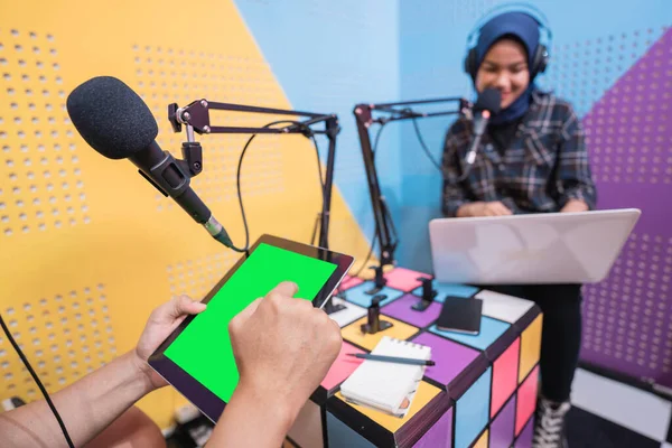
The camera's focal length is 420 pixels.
Which is bigger in real life, the silver laptop at x=530, y=246 or the black microphone at x=134, y=143? Answer: The silver laptop
Looking at this photo, what's the depth of the tablet at x=225, y=300? Answer: 53.6 cm
How far would I have to move to get from the silver laptop at x=530, y=246 to the tablet at x=225, y=300 in a straight line? Answer: 46.6 cm
